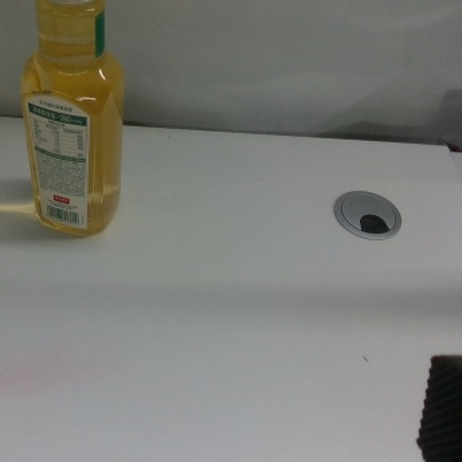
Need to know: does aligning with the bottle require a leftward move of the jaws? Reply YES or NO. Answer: YES
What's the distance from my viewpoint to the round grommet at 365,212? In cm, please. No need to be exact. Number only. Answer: 51
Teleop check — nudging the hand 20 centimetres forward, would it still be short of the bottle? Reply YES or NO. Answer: YES
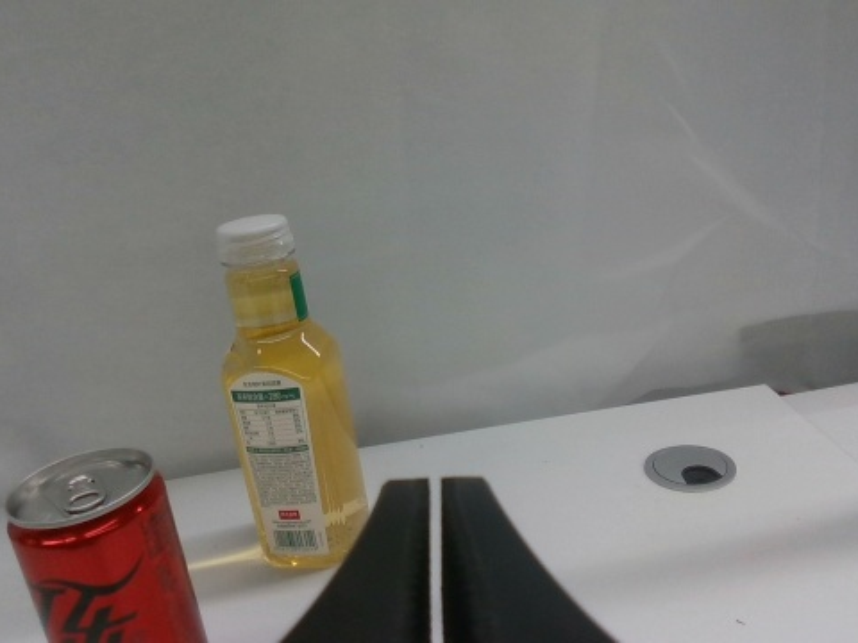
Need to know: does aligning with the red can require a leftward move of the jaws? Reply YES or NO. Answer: YES
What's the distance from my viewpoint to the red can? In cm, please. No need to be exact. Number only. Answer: 30
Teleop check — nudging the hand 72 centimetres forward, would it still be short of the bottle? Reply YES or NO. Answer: NO
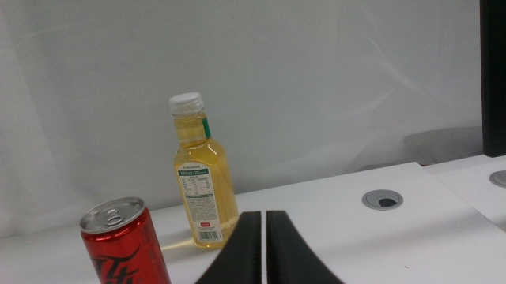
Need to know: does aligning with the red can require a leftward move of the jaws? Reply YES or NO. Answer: YES
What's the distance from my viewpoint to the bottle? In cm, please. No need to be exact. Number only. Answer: 43
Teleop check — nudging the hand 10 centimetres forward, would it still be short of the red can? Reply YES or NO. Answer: YES
